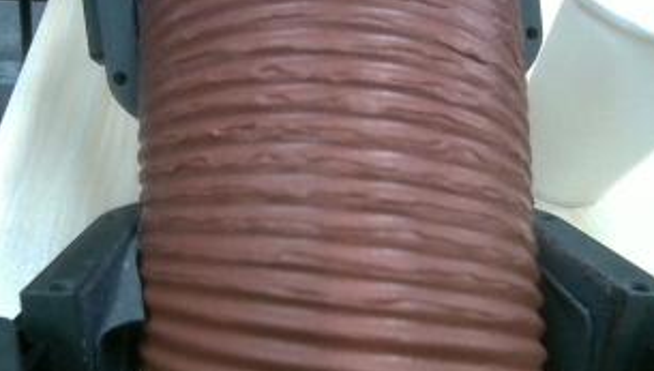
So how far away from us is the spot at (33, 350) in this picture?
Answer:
The camera is 59 millimeters from the spot at (33, 350).
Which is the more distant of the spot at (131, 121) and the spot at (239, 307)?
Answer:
The spot at (131, 121) is further away.
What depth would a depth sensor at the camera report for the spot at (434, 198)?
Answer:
The depth is 63 millimeters.
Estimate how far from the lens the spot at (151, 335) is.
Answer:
Roughly 66 millimeters from the viewpoint.
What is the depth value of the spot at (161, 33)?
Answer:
Approximately 73 millimeters.
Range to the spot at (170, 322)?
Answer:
Roughly 64 millimeters from the viewpoint.
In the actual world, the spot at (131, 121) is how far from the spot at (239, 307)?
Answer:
Looks like 194 millimeters.
